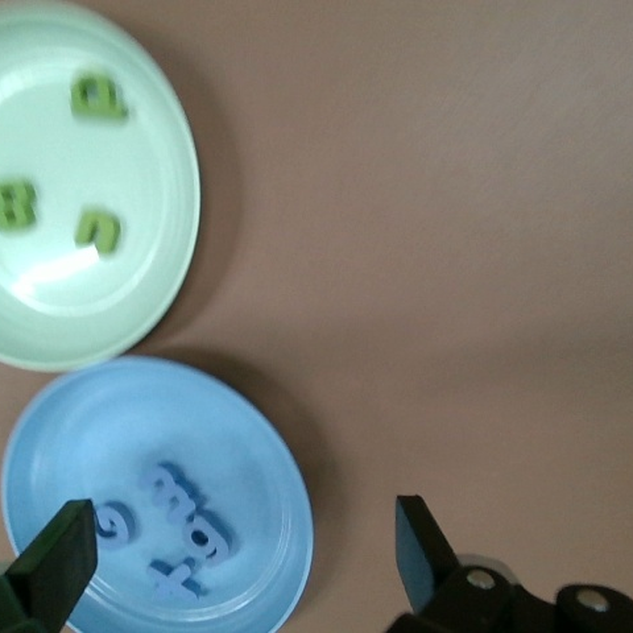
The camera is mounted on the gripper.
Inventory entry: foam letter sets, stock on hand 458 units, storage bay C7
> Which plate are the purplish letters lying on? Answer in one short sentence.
The purplish letters are lying on the blue plate.
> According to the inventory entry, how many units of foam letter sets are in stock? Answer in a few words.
458 units
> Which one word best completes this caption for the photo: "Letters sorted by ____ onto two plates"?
Colour
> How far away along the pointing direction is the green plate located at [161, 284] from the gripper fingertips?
130 millimeters.
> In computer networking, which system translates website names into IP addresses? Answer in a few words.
Domain Name System (DNS)
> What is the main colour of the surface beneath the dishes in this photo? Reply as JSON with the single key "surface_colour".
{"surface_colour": "brown"}
